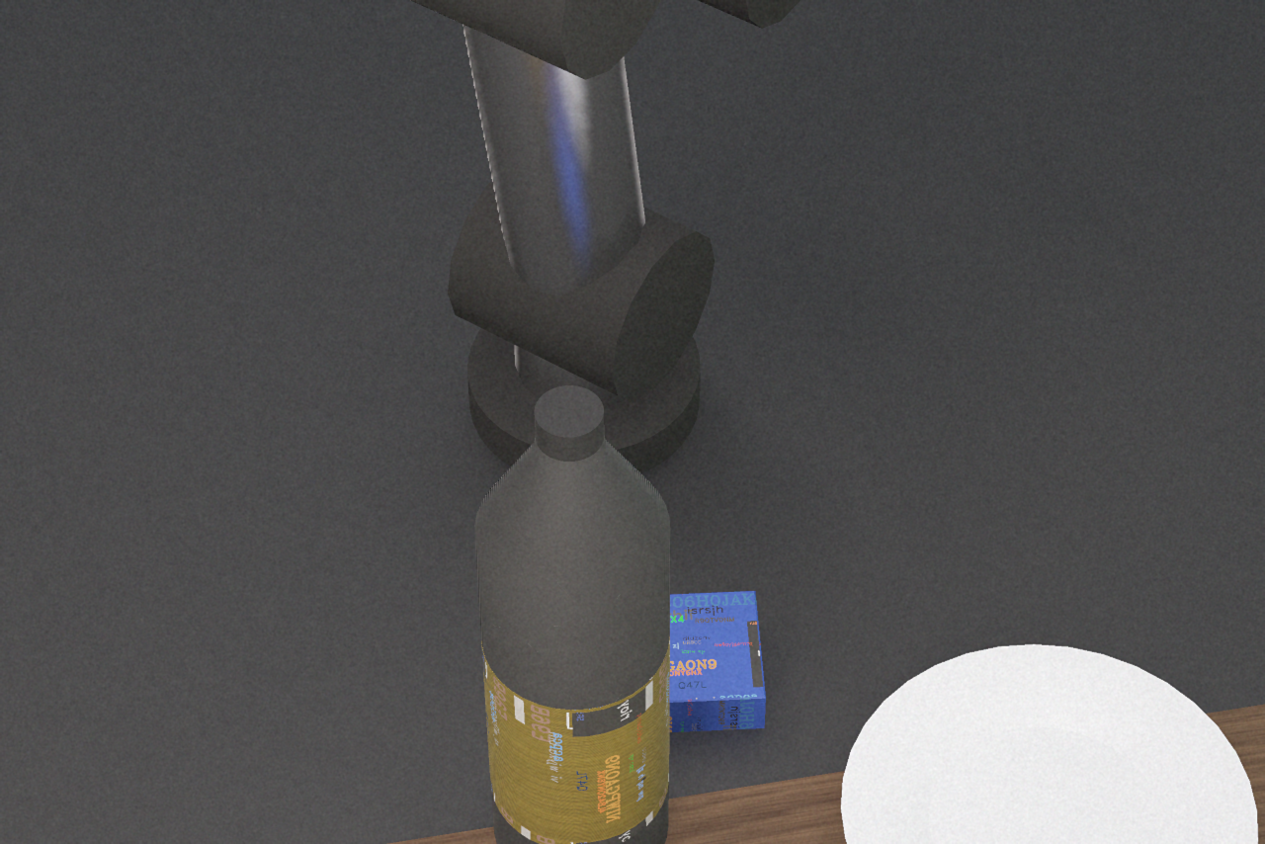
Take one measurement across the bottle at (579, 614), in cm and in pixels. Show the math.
Physical size: about 8.6 cm
Edges: (480, 614), (669, 614)
Apparent size = 669 - 480 = 189 px
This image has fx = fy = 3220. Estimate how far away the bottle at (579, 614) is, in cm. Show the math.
Depth = focal length * physical size / apparent size = 3220 * 8.6 / 189 = 146.5 cm
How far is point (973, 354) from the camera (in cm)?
183.0
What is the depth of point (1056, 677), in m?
1.661
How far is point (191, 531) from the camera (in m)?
1.746
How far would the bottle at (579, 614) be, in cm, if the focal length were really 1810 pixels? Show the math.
Depth = focal length * physical size / apparent size = 1810 * 8.6 / 189 = 82.4 cm
